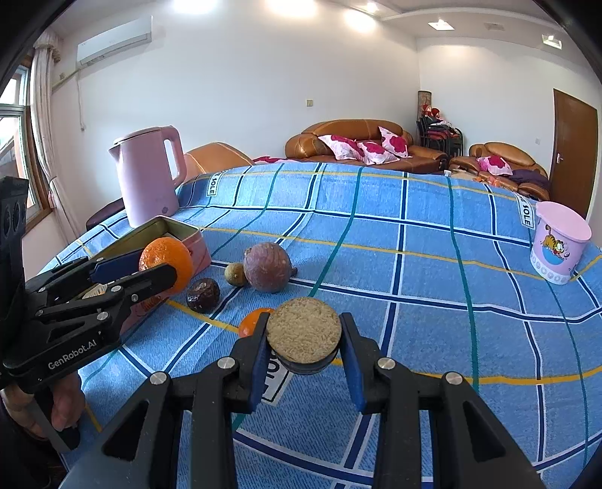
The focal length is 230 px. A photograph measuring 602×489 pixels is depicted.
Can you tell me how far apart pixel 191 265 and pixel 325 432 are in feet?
0.506

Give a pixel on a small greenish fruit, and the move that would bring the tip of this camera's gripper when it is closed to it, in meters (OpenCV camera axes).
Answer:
(234,273), offset (-0.071, -0.022, 0.100)

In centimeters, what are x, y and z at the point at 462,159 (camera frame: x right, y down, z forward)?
(216.9, -136.0, 239.3)

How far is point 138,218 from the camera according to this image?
41.8 centimetres

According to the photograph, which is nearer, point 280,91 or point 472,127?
point 280,91

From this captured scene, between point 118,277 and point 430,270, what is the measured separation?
306 mm

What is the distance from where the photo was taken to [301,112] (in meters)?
2.316

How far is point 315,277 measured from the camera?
0.797 feet

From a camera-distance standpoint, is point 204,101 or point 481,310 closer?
point 481,310

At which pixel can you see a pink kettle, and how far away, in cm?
[149,174], 39.1 cm

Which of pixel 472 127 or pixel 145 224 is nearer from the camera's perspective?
pixel 145 224

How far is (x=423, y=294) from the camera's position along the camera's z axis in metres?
0.203

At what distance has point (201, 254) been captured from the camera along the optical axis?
0.871 feet

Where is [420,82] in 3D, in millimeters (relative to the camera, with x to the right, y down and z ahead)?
(2181, -3294, 2943)

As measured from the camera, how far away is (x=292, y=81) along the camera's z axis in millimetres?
2065

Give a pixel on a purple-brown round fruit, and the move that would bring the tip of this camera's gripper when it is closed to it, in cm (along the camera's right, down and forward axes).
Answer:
(266, 266), offset (-3.5, -3.0, 7.6)

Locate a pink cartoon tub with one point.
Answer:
(556, 240)

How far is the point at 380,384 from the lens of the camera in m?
0.066

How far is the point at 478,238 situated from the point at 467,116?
410.2 cm

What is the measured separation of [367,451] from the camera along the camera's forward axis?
9.9cm

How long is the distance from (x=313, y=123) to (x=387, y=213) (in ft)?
8.678

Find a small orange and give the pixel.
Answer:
(251, 322)

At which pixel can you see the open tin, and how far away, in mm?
(196, 246), 256 mm
